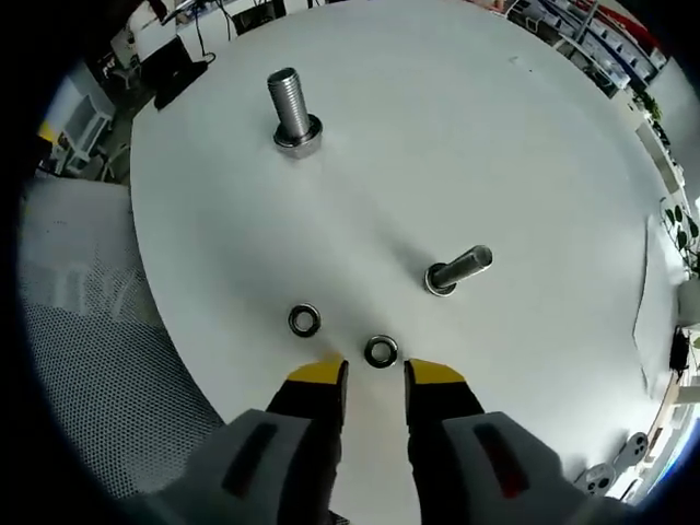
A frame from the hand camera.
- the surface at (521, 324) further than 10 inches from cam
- No.
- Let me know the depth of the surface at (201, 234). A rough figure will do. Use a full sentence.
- Along the camera's viewing axis, the surface at (201, 234) is 0.14 metres out.
